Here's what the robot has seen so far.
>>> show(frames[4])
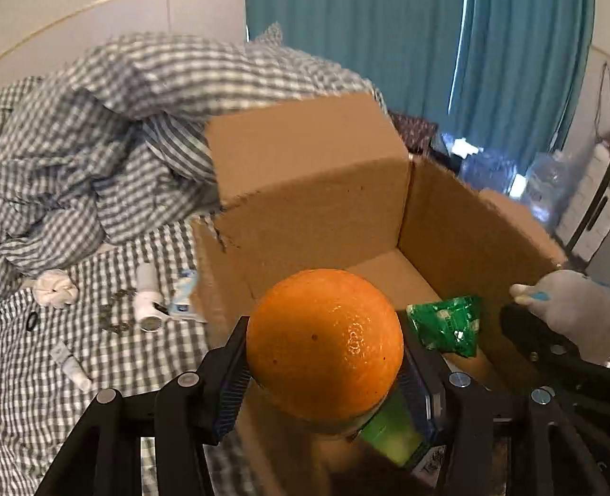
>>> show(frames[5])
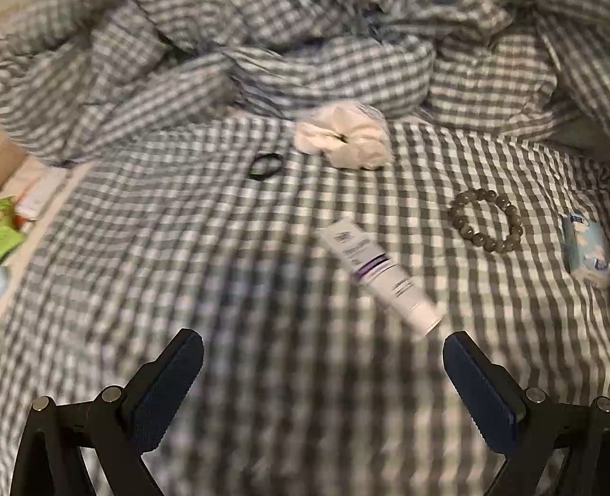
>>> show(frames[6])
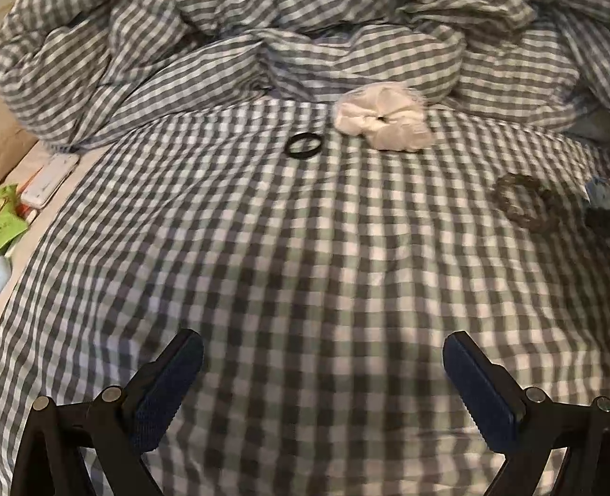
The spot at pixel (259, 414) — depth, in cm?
13.7 cm

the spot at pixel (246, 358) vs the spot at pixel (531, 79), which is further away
the spot at pixel (531, 79)

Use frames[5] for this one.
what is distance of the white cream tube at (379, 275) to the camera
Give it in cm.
19.4 cm

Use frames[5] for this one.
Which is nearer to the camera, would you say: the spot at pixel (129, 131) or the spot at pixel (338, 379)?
the spot at pixel (338, 379)

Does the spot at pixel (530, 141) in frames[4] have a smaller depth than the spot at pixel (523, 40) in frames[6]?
no

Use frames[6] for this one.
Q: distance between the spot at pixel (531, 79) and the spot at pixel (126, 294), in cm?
47.3 cm

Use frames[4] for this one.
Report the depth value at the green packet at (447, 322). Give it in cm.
27.6 cm

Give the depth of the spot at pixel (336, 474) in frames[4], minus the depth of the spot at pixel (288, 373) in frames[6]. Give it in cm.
5.7 cm

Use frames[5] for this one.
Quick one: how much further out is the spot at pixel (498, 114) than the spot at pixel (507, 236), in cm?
5.4 cm

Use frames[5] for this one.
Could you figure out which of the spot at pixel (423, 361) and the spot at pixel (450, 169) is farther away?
the spot at pixel (450, 169)

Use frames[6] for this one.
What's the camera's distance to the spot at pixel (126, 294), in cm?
18.0 cm

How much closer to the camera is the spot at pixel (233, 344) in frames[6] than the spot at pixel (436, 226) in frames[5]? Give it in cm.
6.7 cm

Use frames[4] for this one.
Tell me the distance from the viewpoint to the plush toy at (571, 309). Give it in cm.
8.4 cm

